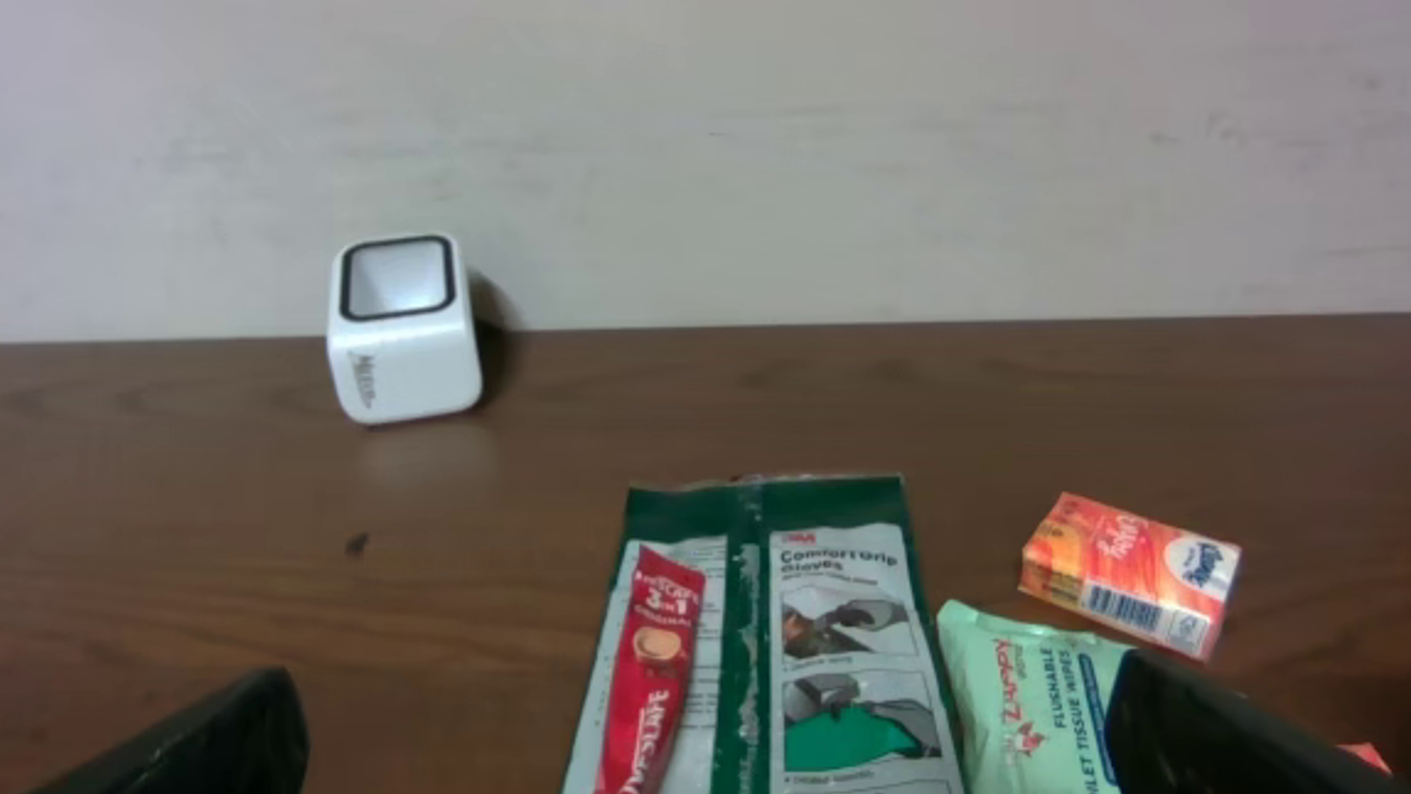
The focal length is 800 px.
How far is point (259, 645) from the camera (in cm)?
34.7
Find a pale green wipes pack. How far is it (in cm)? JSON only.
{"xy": [1033, 672], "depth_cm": 27.2}
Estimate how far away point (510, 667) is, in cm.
32.9
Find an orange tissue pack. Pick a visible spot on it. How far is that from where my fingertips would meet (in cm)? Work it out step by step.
Where the fingertips would meet: pixel (689, 732), depth ~ 9.5 cm
Orange tissue pack: pixel (1117, 566), depth ~ 32.5 cm
Ahead = object depth - fingertip depth = 32.5 - 9.5 = 23.0 cm
Right of the fingertips ~ 17.5 cm
Down from the fingertips ~ 1.7 cm
Straight-line distance = sqrt(ahead**2 + right**2 + down**2) = sqrt(23.0**2 + 17.5**2 + 1.7**2) = 29.0 cm
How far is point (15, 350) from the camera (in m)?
0.651
